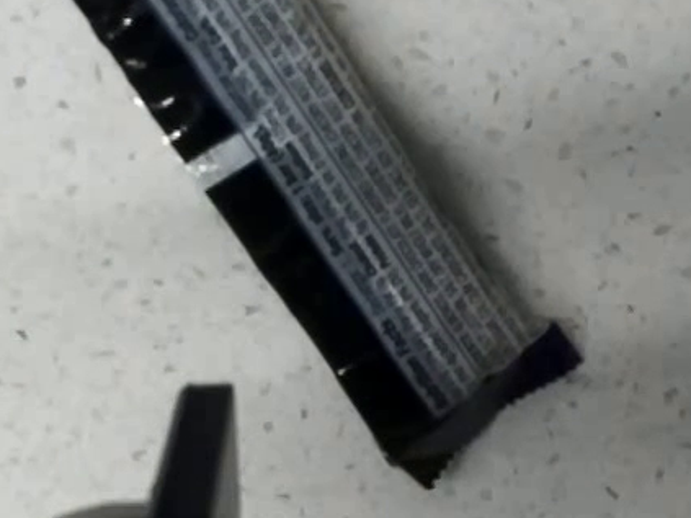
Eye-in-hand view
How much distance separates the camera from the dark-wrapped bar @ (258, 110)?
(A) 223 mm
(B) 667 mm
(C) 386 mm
(A) 223 mm
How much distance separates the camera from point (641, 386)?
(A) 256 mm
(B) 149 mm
(A) 256 mm
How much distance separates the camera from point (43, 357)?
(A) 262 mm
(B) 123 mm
(A) 262 mm
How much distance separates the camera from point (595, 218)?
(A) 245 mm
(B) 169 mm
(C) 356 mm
(A) 245 mm
